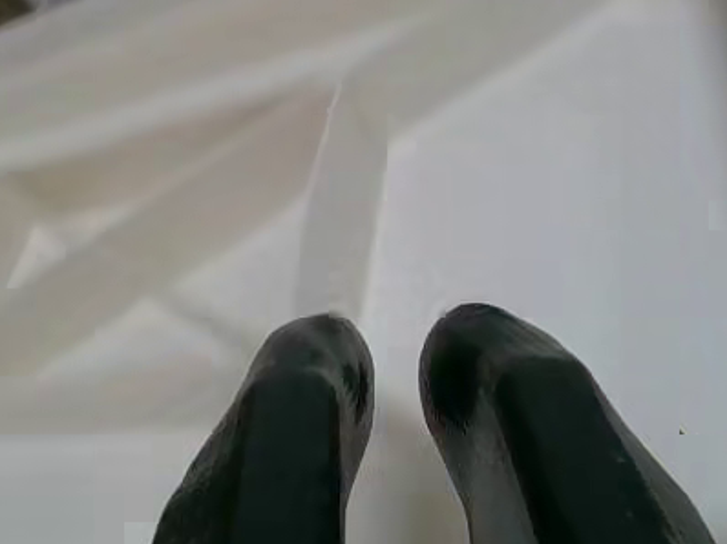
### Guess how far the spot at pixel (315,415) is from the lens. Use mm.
71 mm

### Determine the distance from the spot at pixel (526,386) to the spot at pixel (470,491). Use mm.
18 mm

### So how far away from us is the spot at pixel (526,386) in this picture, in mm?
74 mm

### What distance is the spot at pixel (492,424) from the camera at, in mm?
73 mm

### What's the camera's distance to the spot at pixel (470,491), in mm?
84 mm

